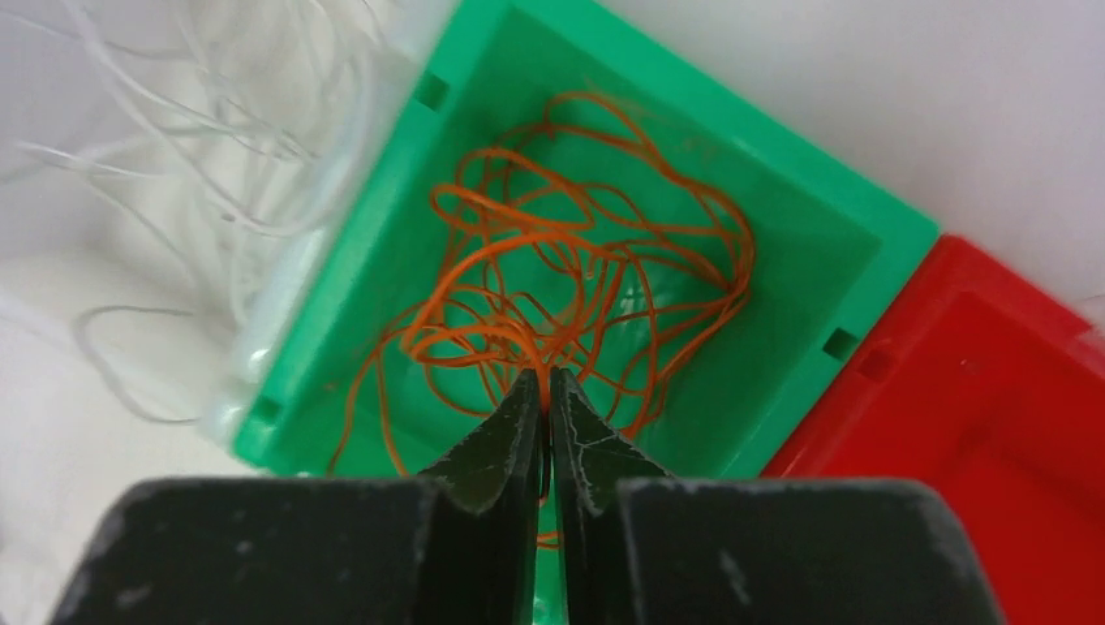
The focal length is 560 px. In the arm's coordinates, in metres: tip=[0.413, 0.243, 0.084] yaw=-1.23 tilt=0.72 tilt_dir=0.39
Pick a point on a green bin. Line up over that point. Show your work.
Green bin: at (795, 259)
Where the gripper would land: (551, 333)
Error right in the picture ≈ 0.070 m
Error up in the picture ≈ 0.030 m
Picture right, in the arm's axes = (cos(yaw), sin(yaw)) = (cos(-1.23), sin(-1.23)) = (0.334, -0.942)
Picture up, in the arm's axes = (-sin(yaw), cos(yaw)) = (0.942, 0.334)
Move = error right × picture right + error up × picture up = 0.070 × (0.334, -0.942) + 0.030 × (0.942, 0.334) = (0.052, -0.056) m
New position = tip + move = (0.413, 0.243) + (0.052, -0.056) = (0.465, 0.187) m
Length of the move = √(0.052² + (-0.056)²) = 0.076 m
Lined up already (within 0.02 m)? 0.076 ≥ 0.02, so no
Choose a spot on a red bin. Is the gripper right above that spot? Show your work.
Red bin: at (990, 391)
Where the gripper would land: (551, 333)
Error right in the picture ≈ 0.164 m
Error up in the picture ≈ -0.021 m
Picture right, in the arm's axes = (cos(yaw), sin(yaw)) = (cos(-1.23), sin(-1.23)) = (0.334, -0.942)
Picture up, in the arm's axes = (-sin(yaw), cos(yaw)) = (0.942, 0.334)
Move = error right × picture right + error up × picture up = 0.164 × (0.334, -0.942) + (-0.021) × (0.942, 0.334) = (0.035, -0.162) m
New position = tip + move = (0.413, 0.243) + (0.035, -0.162) = (0.448, 0.081) m
Length of the move = √(0.035² + (-0.162)²) = 0.166 m
Lined up (within 0.02 m)? 0.166 ≥ 0.02, so no
